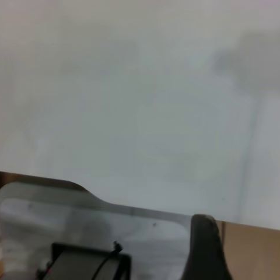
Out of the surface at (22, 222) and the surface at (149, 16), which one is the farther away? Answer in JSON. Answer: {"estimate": "surface at (22, 222)"}
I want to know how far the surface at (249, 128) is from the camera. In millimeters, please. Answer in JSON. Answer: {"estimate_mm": 392}
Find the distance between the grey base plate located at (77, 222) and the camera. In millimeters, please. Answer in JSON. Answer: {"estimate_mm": 828}
